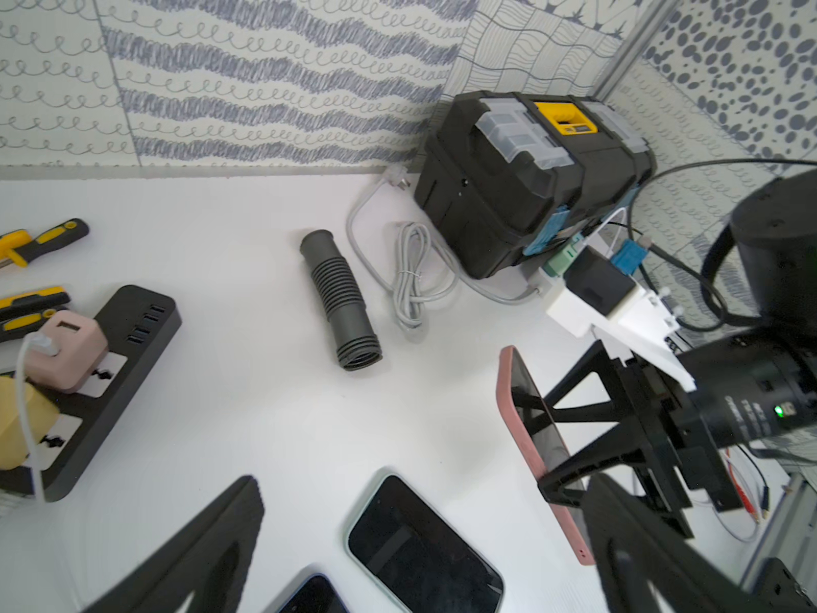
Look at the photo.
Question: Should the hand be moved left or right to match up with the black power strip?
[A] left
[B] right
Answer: [A]

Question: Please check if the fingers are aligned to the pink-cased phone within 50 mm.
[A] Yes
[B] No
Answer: [B]

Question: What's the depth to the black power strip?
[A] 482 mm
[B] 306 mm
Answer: [B]

